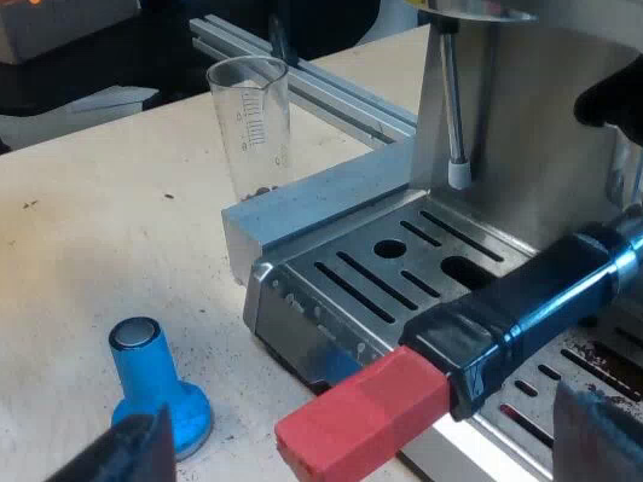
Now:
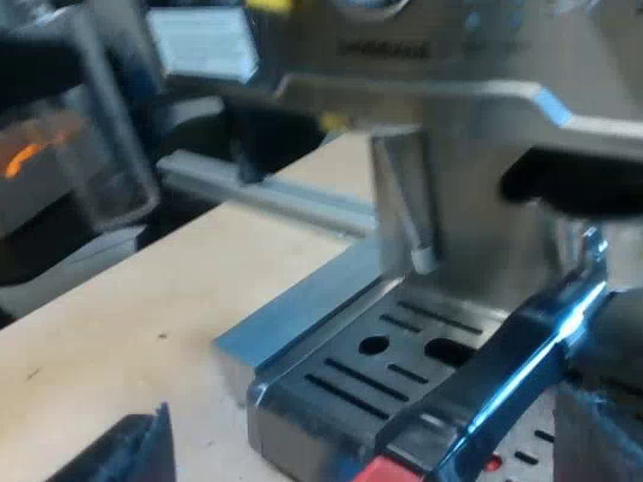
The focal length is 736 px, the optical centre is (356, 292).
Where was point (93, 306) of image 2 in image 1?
[102, 151]
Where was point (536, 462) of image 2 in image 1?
[535, 394]
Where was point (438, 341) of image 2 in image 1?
[456, 259]
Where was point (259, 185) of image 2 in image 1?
[292, 68]
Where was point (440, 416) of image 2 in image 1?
[476, 319]
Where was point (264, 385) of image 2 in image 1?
[270, 264]
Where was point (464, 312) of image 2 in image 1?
[488, 236]
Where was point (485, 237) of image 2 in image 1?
[530, 163]
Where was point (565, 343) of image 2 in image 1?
[616, 275]
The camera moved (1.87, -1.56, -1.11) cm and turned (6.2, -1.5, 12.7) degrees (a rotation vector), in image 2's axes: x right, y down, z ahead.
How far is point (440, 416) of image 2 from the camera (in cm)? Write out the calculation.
Same point in image 1: (476, 319)
Lens distortion: small
With the camera's turn undone = (476, 319) rotated by (-6.2, 1.5, -12.7) degrees = (509, 369)
Disparity in x = 509 − 440 = 69 px
Pixels from centre = 509 − 356 = 153 px
Depth = (focal length × move right − pixels from centre × move ahead) ÷ disparity = (736 × 1.87 − 153 × (-1.11)) ÷ 69 = (1376.32 − (-169.83)) ÷ 69 = 1546.15 ÷ 69 = 22.4 cm
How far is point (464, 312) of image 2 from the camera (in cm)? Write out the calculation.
Same point in image 1: (488, 236)
Lens distortion: small
With the camera's turn undone = (488, 236) rotated by (-6.2, 1.5, -12.7) degrees = (500, 285)
Disparity in x = 500 − 464 = 36 px
Pixels from centre = 500 − 356 = 144 px
Depth = (focal length × move right − pixels from centre × move ahead) ÷ disparity = (736 × 1.87 − 144 × (-1.11)) ÷ 36 = (1376.32 − (-159.84)) ÷ 36 = 1536.16 ÷ 36 = 42.7 cm
